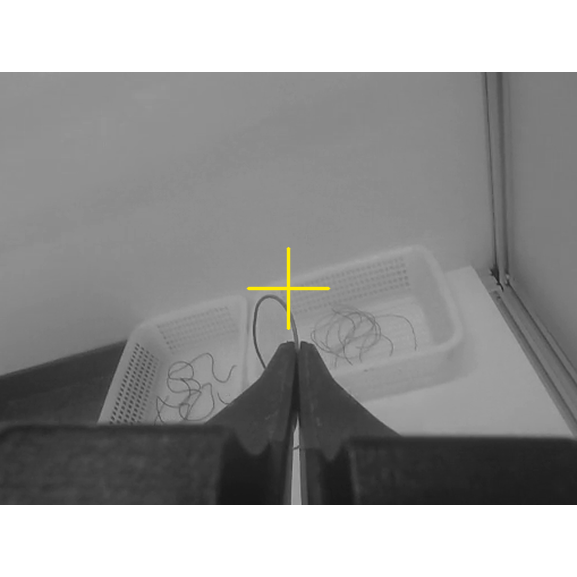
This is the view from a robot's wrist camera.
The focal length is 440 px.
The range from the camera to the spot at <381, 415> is 70.4 cm.
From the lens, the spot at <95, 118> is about 69.5 cm away.
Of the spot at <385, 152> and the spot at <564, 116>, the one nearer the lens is the spot at <564, 116>.
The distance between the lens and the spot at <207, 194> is 77.9 cm.
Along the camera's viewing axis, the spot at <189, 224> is 81.3 cm out.
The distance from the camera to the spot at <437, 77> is 67.2 cm.
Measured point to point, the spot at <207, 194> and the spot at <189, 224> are 6.8 cm apart.
